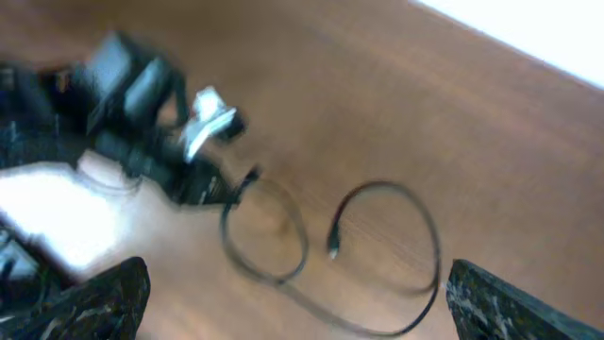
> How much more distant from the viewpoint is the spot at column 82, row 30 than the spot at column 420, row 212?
143 mm
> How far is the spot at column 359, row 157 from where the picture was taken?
491 mm
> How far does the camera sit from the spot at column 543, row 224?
442 mm
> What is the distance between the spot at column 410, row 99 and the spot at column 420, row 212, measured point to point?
186 mm
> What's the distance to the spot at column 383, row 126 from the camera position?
501 mm
